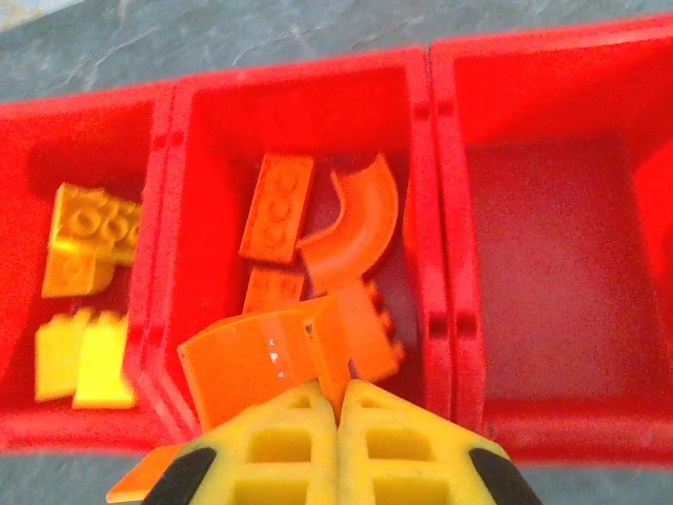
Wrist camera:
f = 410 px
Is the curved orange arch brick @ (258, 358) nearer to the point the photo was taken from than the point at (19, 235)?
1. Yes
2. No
1
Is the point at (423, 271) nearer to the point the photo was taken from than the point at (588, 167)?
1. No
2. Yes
2
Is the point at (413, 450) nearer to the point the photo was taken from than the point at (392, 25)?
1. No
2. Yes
2
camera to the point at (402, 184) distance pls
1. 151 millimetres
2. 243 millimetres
2
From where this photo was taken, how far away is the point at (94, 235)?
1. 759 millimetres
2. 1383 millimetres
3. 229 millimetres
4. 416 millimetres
3
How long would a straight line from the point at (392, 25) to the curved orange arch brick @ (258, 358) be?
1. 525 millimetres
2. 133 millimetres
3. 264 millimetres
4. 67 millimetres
3
